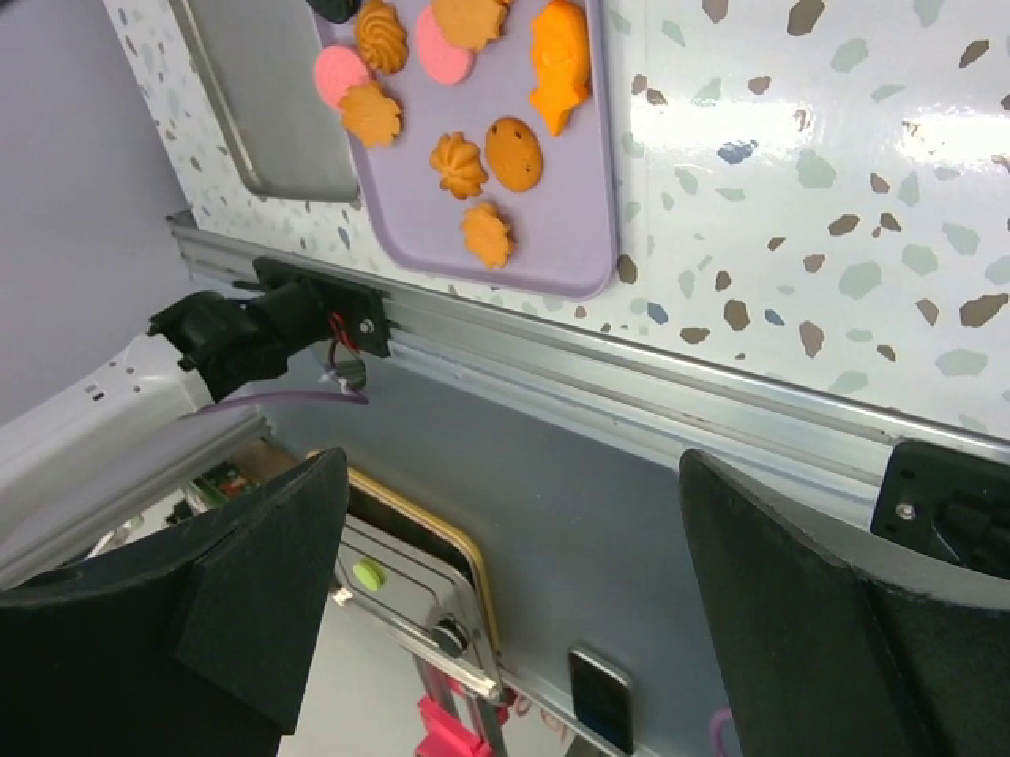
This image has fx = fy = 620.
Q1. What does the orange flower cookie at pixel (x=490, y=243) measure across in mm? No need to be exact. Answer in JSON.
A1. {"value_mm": 43}

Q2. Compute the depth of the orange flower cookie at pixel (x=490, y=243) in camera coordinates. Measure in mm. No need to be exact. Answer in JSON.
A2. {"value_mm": 412}

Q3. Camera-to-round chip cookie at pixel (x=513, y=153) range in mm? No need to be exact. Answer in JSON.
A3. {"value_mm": 371}

